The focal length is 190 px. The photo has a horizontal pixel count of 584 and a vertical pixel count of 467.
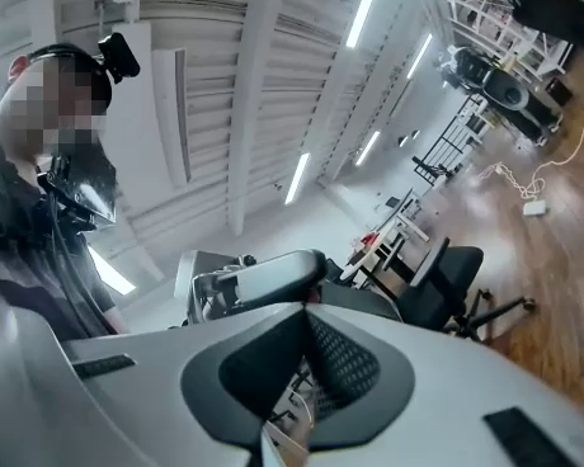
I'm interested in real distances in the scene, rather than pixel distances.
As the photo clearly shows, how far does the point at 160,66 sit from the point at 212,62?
65.7 cm

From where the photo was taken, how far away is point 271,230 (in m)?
4.16

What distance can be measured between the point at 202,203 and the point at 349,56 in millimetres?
3229

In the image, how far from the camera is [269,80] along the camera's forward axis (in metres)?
1.90

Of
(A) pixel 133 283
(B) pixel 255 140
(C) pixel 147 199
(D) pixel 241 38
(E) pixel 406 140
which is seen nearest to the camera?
(D) pixel 241 38

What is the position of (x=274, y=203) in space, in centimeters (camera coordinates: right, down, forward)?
(-42.0, -71.5, 456.8)

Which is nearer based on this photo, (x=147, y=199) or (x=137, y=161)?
(x=137, y=161)

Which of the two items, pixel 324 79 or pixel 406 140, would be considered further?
pixel 406 140

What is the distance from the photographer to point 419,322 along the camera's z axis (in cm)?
70.0

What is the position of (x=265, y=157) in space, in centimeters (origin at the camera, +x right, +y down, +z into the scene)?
(-46.2, -129.2, 311.1)

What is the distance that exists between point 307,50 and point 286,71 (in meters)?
0.44

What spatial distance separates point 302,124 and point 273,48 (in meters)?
1.57

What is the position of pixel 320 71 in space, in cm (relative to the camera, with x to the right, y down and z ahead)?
(41.2, -243.2, 224.9)

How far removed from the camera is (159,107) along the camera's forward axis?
1120 millimetres

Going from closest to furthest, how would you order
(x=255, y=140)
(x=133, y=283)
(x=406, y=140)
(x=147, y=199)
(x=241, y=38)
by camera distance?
(x=241, y=38) < (x=147, y=199) < (x=133, y=283) < (x=255, y=140) < (x=406, y=140)

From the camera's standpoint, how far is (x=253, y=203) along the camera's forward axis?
3.98m

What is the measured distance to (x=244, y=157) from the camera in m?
2.30

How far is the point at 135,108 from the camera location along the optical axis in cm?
99.0

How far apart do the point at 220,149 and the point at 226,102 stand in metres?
0.64

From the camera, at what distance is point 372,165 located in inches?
178.11

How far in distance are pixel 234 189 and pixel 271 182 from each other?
1.14 metres

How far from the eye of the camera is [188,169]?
6.011ft

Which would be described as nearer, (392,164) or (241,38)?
(241,38)
